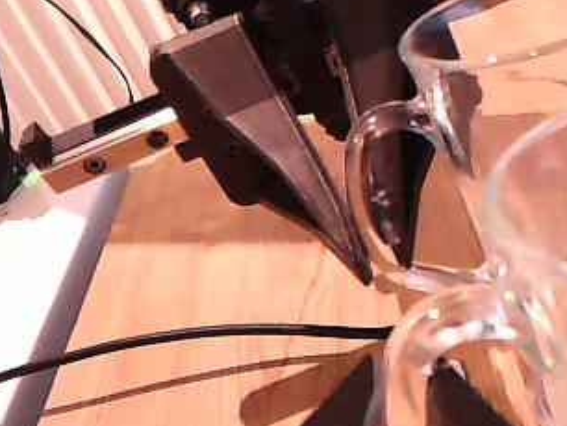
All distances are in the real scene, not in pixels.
The Euclidean distance from the spot at 373,134 to the spot at 499,76 measures 3.4 centimetres.
The Euclidean distance from the spot at 171,182 to the spot at 106,219 measures 5.0 centimetres.
The Euclidean distance from the spot at 449,28 to the spot at 113,197 measures 33.1 centimetres.
The camera sees the spot at 171,182 at a depth of 48.1 centimetres.
Seen from the camera, the spot at 106,219 lies at a depth of 50.5 centimetres.
The depth at the spot at 499,76 is 17.8 centimetres.
